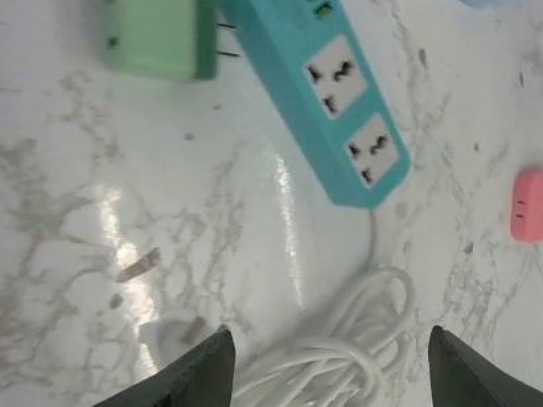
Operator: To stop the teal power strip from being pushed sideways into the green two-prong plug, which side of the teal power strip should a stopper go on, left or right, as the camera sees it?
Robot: Left
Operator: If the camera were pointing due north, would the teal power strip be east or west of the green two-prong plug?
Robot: East
